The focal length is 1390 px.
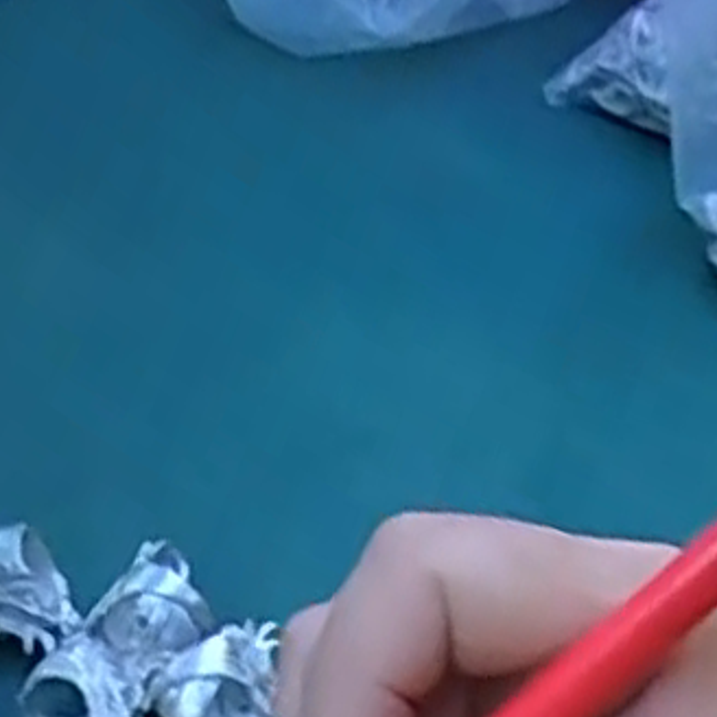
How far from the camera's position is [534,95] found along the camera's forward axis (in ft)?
1.694

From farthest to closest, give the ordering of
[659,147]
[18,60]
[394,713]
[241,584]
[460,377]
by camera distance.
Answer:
[18,60], [659,147], [460,377], [241,584], [394,713]

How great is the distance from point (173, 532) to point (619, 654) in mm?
200

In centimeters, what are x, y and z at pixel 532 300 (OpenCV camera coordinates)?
(5.4, -1.8, 43.5)

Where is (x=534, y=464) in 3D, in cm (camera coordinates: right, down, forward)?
(5.0, 3.0, 39.5)

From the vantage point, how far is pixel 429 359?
421 millimetres

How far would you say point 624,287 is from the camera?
431mm

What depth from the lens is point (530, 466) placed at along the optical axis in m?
0.395

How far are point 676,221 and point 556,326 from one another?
0.172 ft

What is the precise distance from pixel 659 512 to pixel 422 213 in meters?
0.138

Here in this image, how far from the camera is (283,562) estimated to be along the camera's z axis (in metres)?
0.369

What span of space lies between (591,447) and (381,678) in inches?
8.64

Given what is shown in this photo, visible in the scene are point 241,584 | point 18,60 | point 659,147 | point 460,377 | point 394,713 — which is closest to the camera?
point 394,713

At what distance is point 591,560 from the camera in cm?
19.8

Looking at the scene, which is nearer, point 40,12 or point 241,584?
point 241,584

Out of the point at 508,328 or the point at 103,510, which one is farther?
the point at 508,328

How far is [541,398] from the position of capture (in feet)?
1.346

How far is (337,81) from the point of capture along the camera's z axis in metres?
0.516

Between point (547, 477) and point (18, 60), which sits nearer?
point (547, 477)

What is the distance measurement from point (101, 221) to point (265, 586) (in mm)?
148

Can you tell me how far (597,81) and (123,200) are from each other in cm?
17.4

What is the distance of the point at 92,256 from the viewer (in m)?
0.440

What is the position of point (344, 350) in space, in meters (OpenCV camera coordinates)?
(-0.004, -0.002, 0.421)
